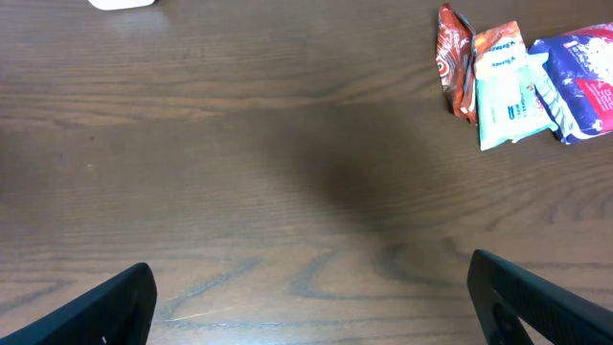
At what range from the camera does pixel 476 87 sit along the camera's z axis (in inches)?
15.28

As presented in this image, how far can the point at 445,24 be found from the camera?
16.24 inches

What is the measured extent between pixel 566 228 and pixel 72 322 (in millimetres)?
453

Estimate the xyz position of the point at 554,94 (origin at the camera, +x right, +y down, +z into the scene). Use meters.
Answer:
(0.304, -0.093, 0.373)

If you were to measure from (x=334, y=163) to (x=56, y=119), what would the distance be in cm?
34.4

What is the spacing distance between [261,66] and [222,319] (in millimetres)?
307

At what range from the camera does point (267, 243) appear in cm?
33.6

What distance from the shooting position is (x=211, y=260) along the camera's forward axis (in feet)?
1.08

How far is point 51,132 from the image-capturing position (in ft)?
1.21

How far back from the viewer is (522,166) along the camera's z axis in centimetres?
37.7

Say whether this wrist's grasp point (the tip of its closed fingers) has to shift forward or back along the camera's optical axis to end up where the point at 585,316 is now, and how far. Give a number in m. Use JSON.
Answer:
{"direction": "back", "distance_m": 0.037}

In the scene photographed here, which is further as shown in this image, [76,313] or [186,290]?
[186,290]

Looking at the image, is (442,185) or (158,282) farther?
(442,185)

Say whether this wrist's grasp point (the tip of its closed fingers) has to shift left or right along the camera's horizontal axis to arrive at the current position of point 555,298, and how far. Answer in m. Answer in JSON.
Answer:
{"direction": "right", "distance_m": 0.053}

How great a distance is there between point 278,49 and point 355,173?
0.666 ft

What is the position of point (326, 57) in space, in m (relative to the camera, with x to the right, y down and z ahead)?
(0.030, -0.154, 0.422)

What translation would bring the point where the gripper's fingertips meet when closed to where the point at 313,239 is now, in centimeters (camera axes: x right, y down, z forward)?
(1.1, 3.9, 24.5)

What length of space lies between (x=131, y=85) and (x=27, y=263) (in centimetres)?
22.9

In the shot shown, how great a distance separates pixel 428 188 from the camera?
0.36 meters

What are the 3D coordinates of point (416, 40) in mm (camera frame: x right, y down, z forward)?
(159, -185, 437)

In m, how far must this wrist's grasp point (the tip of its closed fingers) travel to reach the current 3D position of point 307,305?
0.24

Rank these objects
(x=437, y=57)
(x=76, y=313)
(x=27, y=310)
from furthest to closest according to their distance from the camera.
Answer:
(x=437, y=57) → (x=27, y=310) → (x=76, y=313)

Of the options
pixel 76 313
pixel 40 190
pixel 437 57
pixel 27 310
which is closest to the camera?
pixel 76 313

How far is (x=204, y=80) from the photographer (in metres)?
0.40

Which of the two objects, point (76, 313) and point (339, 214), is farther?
point (339, 214)

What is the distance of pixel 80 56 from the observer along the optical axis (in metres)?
0.41

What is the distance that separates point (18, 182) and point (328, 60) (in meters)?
0.40
